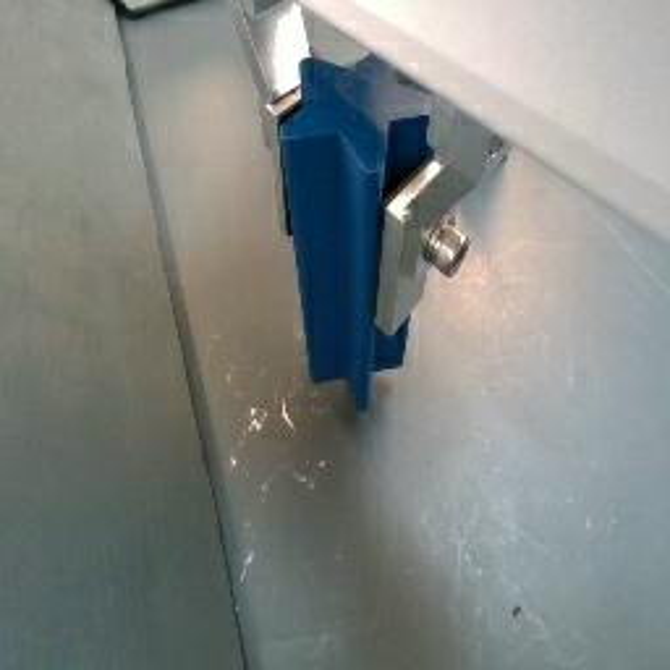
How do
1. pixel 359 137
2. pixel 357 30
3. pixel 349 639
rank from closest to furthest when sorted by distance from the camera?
1. pixel 357 30
2. pixel 359 137
3. pixel 349 639

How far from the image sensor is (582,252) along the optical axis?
23.3 cm

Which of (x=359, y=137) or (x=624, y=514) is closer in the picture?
(x=359, y=137)

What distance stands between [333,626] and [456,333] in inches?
4.76

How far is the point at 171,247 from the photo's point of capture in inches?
9.84

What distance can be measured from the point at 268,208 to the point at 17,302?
142 mm

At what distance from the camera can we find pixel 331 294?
147 millimetres

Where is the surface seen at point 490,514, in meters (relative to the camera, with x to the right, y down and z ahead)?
(0.069, 0.057, 0.172)

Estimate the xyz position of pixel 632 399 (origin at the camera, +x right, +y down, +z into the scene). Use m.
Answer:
(0.145, 0.023, 0.192)

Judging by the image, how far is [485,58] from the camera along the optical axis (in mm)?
66

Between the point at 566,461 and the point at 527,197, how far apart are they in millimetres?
132

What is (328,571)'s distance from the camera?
0.544 feet

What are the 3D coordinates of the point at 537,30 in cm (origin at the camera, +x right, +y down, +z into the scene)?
(3.2, -3.5, 6.1)

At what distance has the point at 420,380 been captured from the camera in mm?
202

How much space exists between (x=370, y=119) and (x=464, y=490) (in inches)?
4.92

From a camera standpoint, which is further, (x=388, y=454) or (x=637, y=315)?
(x=637, y=315)

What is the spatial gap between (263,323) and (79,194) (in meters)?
0.11

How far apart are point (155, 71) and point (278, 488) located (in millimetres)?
294

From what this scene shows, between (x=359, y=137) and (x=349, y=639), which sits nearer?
(x=359, y=137)

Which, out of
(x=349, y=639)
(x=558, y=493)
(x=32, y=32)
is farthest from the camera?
(x=32, y=32)

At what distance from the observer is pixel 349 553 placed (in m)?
0.17

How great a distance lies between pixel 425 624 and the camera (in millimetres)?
156

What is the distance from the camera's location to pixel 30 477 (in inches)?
5.10
